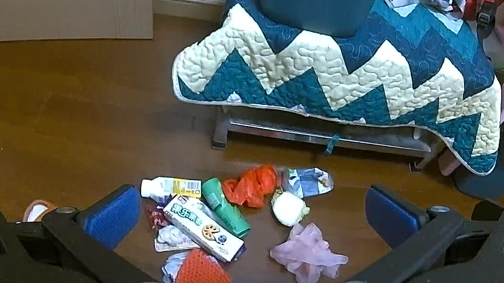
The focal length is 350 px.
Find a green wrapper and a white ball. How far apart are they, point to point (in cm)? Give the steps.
Green wrapper: at (224, 206), depth ≈ 72.3 cm
White ball: at (288, 208), depth ≈ 76.9 cm
Gap in the image plane ≈ 14.0 cm
Depth gap = 76.9 - 72.3 = 4.6 cm
Distance = sqrt(gap in the image plane^2 + depth gap^2) = sqrt(14.0^2 + 4.6^2) = 14.7 cm
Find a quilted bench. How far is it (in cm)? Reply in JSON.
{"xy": [351, 72], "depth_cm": 62.6}
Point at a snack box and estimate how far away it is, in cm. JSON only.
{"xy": [206, 228], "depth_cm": 67.0}
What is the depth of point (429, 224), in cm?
8.3
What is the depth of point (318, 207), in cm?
80.9
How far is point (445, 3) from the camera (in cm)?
74.3
